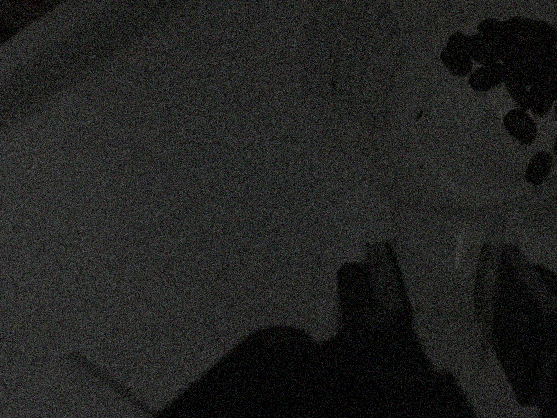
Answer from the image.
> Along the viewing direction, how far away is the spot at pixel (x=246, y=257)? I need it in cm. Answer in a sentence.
Its depth is about 30.2cm.
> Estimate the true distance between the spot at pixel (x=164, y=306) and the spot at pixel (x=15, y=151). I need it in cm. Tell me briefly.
Around 12.0cm.
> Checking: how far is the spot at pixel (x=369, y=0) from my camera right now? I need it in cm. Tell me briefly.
Close to 16.7cm.
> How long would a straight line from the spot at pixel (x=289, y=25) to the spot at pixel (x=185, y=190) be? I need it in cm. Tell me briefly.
Just about 9.2cm.
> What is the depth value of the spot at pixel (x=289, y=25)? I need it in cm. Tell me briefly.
Approximately 32.4cm.
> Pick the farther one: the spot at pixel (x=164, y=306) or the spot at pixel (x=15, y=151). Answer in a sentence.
It would be the spot at pixel (x=15, y=151).
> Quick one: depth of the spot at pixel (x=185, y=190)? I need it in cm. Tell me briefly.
Around 32.0cm.
